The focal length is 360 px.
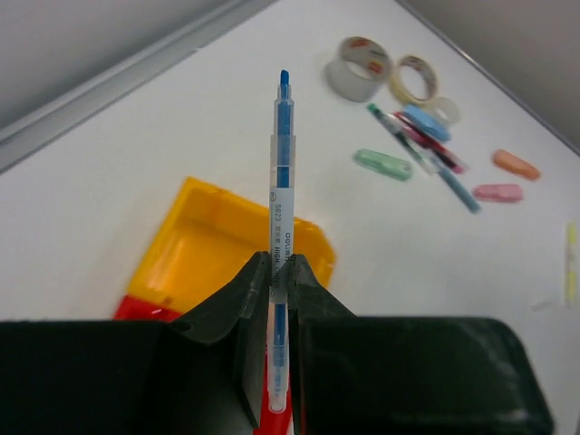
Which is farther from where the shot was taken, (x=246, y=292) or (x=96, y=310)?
(x=96, y=310)

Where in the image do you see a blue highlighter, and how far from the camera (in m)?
[283, 153], 0.135 m

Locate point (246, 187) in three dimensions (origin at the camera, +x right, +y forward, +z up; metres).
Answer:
(-0.056, 0.430, 0.042)

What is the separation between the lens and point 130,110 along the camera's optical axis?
0.423 metres

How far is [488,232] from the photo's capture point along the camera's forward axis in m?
0.512

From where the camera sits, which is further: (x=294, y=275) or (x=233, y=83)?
(x=233, y=83)

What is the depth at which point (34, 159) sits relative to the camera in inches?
14.74

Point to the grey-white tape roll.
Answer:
[359, 68]

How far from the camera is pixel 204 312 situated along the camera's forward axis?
0.085 meters

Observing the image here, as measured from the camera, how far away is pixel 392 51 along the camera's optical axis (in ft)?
1.933

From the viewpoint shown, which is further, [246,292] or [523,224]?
[523,224]

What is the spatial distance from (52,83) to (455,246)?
0.554 meters

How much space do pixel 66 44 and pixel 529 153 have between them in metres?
0.695

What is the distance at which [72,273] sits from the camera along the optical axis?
0.347m

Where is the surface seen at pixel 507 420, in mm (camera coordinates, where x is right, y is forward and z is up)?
(18, 29, -17)

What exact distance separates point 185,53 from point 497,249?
1.696ft

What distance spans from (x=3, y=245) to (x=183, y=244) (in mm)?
168

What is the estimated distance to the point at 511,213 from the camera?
537 mm

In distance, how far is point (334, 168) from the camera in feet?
1.559
